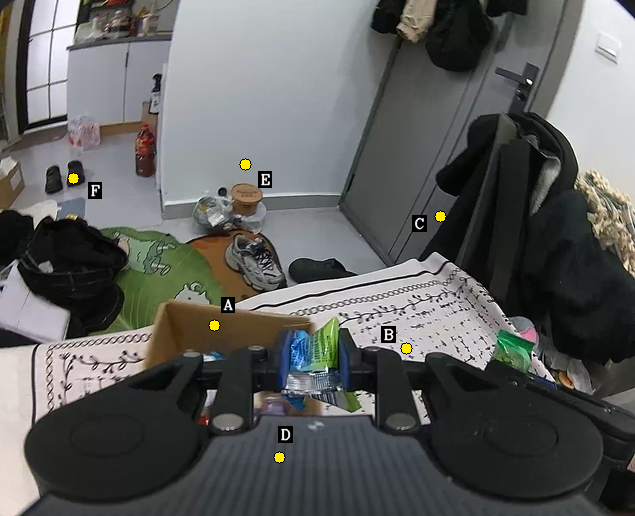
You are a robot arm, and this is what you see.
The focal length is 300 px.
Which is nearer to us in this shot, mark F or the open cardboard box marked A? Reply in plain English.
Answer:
The open cardboard box marked A is closer to the camera.
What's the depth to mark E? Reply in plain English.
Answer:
About 123.2 centimeters.
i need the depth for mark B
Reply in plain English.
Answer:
Somewhere near 39.0 centimeters.
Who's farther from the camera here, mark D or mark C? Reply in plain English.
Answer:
I'd go with mark C.
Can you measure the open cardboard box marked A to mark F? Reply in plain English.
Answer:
Close to 157.8 centimeters.
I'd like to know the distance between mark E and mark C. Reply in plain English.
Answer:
Around 85.5 centimeters, point to point.
